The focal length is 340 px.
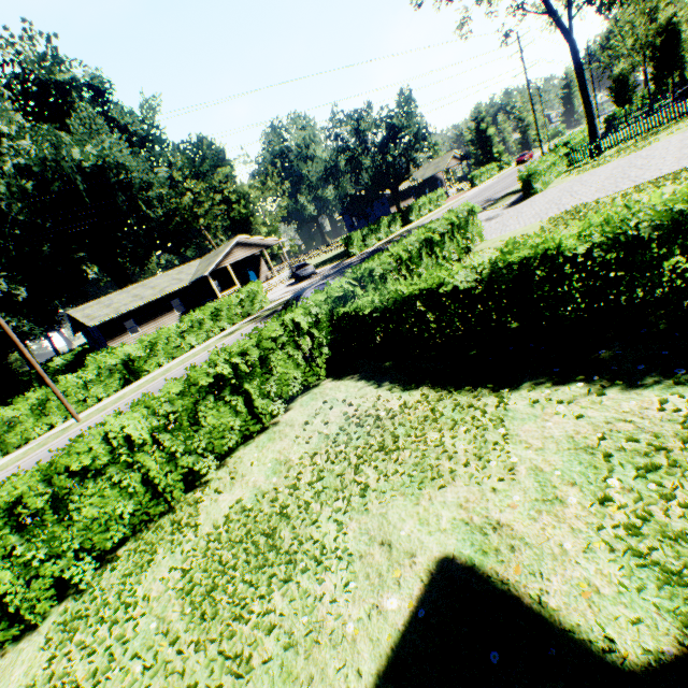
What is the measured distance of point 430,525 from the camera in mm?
4016

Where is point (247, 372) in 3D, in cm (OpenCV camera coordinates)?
(-223, 66, 796)

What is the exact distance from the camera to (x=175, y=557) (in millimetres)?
5434

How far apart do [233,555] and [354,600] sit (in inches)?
83.4

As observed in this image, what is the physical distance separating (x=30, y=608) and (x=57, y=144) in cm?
4790

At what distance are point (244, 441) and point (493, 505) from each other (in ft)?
19.2

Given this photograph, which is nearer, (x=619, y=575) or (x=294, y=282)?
(x=619, y=575)

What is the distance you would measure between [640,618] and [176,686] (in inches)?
172

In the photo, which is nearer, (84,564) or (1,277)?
(84,564)

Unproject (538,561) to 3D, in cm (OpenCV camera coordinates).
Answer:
(175, 197, 311)

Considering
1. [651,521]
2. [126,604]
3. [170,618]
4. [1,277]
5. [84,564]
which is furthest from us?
[1,277]

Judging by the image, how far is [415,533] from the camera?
4.00 metres

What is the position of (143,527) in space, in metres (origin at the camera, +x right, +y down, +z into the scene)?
(-3.77, 3.44, 6.46)

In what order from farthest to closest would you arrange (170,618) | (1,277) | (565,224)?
(1,277), (565,224), (170,618)

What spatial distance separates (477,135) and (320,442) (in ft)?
236

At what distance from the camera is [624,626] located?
245cm

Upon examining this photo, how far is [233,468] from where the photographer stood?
7.13 meters

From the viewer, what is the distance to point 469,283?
667 centimetres

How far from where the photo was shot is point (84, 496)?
5648mm

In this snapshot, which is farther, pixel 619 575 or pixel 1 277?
pixel 1 277

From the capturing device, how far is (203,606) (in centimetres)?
438

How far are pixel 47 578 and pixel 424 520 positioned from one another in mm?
5995

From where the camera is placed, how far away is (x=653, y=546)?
2752mm
